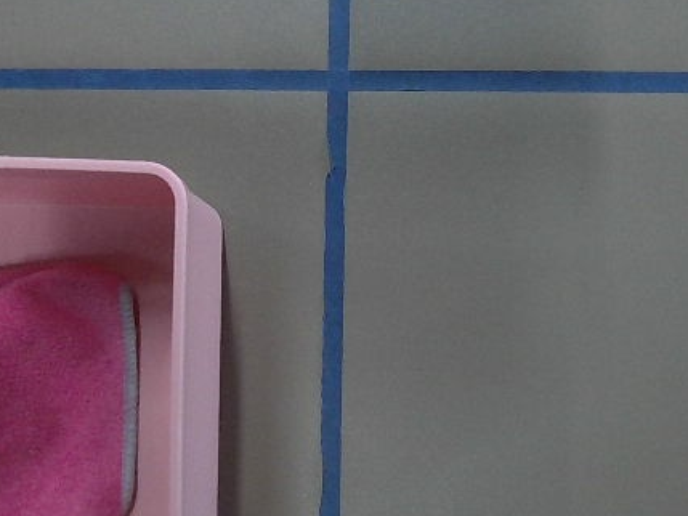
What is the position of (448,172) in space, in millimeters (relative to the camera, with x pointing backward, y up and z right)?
(-361, 42, 51)

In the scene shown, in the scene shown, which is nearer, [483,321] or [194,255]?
[194,255]

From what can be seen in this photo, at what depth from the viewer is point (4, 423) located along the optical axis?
1.103 feet

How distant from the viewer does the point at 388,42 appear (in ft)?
1.181

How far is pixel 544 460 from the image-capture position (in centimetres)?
36.3

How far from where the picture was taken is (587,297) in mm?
360

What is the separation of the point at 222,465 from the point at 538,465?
0.155 meters

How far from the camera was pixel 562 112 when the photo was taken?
1.173ft

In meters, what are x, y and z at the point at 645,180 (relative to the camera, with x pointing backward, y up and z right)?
(-0.357, 0.038, 0.146)

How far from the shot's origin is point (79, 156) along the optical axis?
370mm

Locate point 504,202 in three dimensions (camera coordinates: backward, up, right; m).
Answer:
(-0.360, 0.027, 0.078)

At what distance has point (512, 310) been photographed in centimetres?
36.2

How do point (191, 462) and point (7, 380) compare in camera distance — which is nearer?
point (191, 462)

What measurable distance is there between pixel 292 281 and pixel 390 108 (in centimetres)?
9.8

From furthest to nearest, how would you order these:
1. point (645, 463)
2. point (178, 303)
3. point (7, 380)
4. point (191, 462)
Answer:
point (645, 463)
point (7, 380)
point (191, 462)
point (178, 303)

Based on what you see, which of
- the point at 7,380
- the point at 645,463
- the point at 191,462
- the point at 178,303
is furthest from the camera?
the point at 645,463

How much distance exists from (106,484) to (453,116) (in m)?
0.244

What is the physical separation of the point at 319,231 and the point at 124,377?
11.9 cm

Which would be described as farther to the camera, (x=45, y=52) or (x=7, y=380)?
(x=45, y=52)

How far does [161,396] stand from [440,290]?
147 mm

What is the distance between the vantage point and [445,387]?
1.194ft

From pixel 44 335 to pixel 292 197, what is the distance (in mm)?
132

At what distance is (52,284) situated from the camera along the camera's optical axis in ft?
1.151
